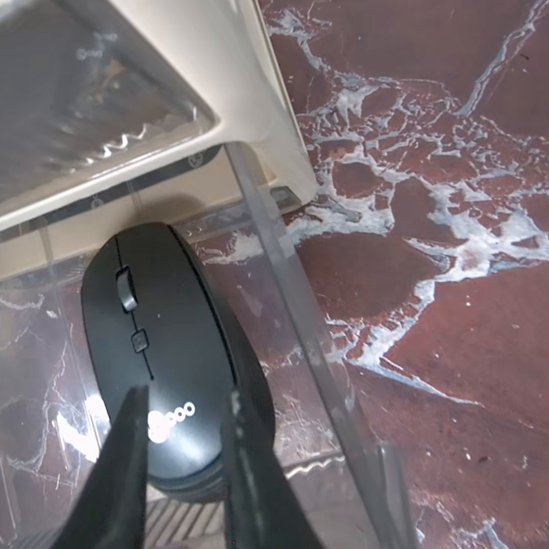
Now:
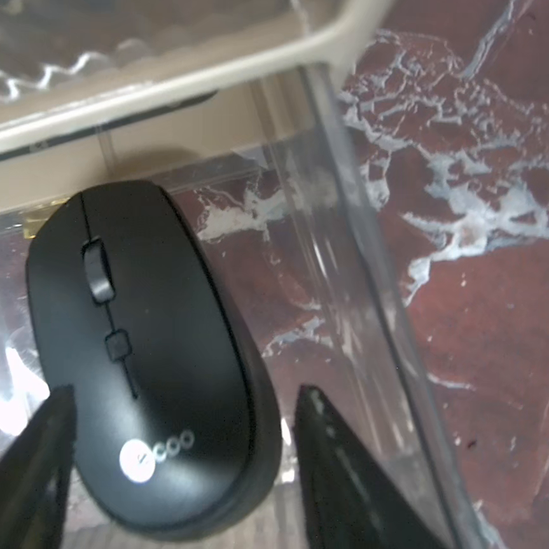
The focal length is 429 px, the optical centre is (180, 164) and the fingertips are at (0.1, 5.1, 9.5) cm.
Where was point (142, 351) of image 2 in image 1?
[156, 344]
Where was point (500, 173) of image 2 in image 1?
[500, 200]
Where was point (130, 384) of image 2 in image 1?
[148, 369]
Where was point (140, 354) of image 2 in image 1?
[154, 346]
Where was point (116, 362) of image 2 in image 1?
[139, 353]
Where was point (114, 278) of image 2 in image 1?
[137, 293]
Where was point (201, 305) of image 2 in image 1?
[199, 313]
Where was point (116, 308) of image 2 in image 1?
[138, 315]
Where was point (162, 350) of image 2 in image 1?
[170, 344]
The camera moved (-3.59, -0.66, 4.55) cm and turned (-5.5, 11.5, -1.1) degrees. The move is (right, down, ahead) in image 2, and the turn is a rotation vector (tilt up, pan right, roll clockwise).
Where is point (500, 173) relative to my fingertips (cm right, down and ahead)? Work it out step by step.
Same point in image 1: (500, 200)
Lens distortion: small
Corrected for the turn = (500, 200) rotated by (5.5, -11.5, 1.1) degrees = (381, 162)
Parallax in x = 381 − 500 = -119 px
Pixels from centre = 381 − 180 = 201 px
Depth = (focal length × move right − pixels from centre × move ahead) / parallax = (429 × (-3.59) − 201 × 4.55) / (-119) = (-1540.11 − 914.55) / (-119) = -2454.66 / (-119) = 20.6 cm
Right of the camera = (x − centre x) × depth / focal length = (500 − 180) × 20.6 / 429 = 15.4 cm
Down from the camera = (y − centre y) × depth / focal length = (173 − 164) × 20.6 / 429 = 0.4 cm
From the fingertips = (right, down, depth) − fingertips = (15.4, 0.4, 20.6) − (0.1, 5.1, 9.5) = (15.3, -4.7, 11.1) cm
If I closed now, would that point be between the fingertips? no
